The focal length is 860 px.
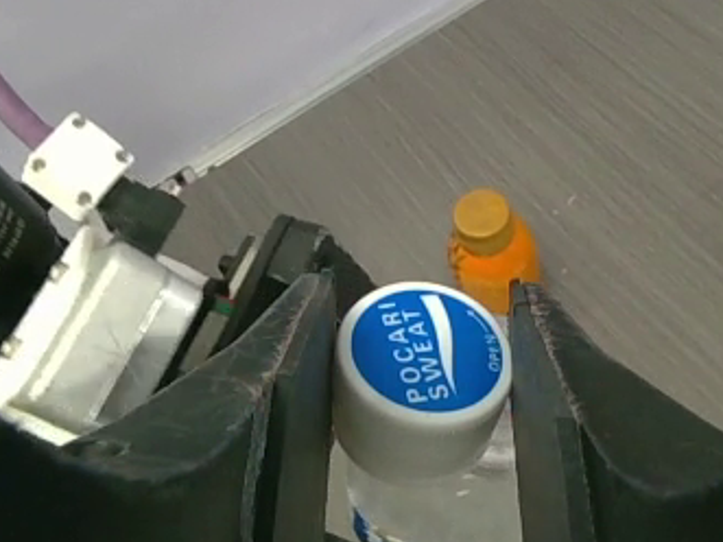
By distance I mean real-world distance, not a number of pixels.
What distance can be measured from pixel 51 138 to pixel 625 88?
0.617 meters

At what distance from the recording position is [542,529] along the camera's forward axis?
10.7 cm

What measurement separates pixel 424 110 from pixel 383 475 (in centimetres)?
65.9

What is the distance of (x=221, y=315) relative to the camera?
0.252 m

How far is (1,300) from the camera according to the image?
265mm

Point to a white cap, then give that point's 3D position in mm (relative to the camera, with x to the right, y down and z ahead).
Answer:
(422, 374), at (9, 15, 129)

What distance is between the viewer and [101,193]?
0.680 ft

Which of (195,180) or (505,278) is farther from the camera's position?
(195,180)

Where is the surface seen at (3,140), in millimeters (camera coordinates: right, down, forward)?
(-308, -114, 761)

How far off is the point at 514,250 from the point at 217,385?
0.496 meters

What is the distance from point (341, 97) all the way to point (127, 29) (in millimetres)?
198

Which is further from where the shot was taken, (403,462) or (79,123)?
(79,123)

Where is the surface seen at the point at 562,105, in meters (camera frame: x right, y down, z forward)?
(0.178, -0.146, 0.734)

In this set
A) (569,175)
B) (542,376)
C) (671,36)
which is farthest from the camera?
(671,36)

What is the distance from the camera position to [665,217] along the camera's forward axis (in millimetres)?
656

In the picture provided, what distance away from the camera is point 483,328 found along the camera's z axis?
0.438 feet

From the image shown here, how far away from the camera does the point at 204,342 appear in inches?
9.85

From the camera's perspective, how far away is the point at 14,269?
0.871 feet

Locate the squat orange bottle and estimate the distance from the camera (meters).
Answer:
(490, 256), 0.572 meters
